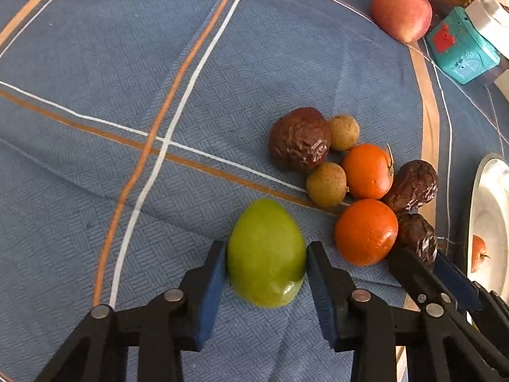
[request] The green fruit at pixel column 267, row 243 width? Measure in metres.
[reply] 0.035
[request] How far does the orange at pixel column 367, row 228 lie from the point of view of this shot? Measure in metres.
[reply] 0.120
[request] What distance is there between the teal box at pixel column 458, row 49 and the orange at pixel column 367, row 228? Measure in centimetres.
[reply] 28.1
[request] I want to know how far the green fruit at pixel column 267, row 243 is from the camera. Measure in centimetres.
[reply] 10.3
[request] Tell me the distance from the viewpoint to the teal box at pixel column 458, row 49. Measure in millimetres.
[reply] 209
